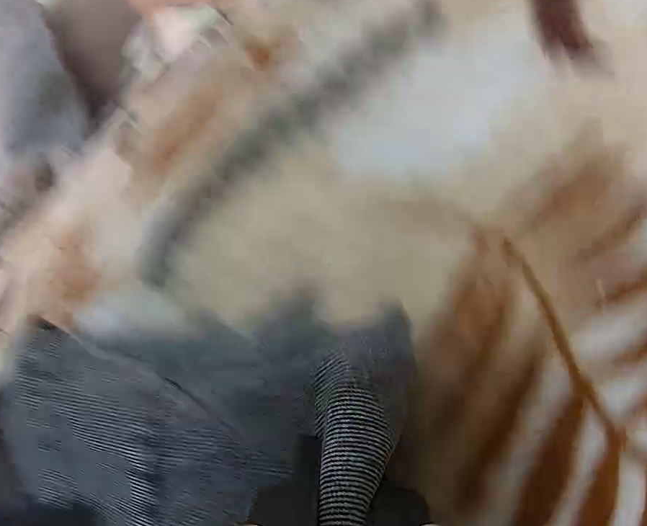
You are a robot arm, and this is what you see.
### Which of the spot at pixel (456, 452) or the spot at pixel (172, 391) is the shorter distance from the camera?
spot at pixel (456, 452)

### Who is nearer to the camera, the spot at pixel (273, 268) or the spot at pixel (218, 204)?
spot at pixel (273, 268)

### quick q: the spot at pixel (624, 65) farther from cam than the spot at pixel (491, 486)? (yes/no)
yes

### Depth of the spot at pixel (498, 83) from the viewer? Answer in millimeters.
177

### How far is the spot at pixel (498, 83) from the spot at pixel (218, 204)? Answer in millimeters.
150

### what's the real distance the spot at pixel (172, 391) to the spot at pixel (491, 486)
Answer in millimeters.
109

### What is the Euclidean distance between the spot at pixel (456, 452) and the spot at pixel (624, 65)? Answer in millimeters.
171

